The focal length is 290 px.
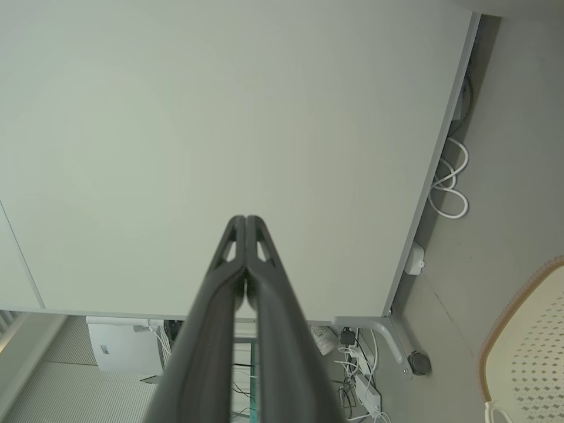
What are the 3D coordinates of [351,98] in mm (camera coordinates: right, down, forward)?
(155, -255, 665)

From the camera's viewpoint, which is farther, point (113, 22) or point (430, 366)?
point (430, 366)

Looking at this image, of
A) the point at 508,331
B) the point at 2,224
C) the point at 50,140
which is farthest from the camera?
the point at 2,224

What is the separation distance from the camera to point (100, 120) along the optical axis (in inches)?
24.92

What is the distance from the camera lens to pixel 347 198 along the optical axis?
79.2 centimetres

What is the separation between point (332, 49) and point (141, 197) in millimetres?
583

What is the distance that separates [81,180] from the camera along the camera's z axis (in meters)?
0.700

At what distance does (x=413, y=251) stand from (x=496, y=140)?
0.392 metres

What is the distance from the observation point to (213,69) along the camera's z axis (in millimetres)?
608

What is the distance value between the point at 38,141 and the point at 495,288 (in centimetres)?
111.3

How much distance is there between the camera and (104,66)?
580 millimetres

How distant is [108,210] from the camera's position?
749mm

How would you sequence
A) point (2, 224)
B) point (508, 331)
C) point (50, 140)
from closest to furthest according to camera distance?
point (508, 331)
point (50, 140)
point (2, 224)

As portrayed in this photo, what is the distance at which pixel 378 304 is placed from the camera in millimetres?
998

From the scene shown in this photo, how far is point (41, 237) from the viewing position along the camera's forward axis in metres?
0.773

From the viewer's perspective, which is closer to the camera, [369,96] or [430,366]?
[369,96]

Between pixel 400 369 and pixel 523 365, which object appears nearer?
pixel 523 365

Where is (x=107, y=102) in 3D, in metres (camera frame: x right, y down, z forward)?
(-0.402, -0.252, 0.616)

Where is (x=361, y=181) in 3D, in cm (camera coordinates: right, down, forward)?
(20.3, -7.7, 77.0)

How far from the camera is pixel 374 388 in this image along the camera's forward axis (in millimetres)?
1257

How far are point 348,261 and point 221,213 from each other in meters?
0.411

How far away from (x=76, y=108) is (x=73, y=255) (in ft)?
1.504

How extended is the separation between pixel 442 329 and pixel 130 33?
41.79 inches
